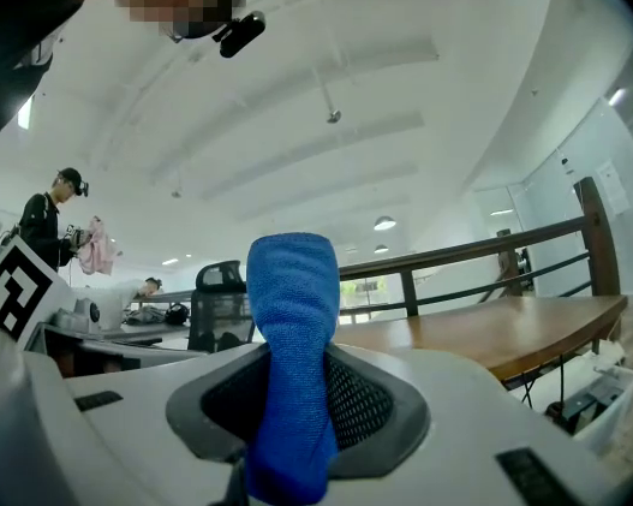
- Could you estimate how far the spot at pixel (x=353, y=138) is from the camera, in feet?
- 10.4 ft
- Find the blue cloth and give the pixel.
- (x=291, y=369)
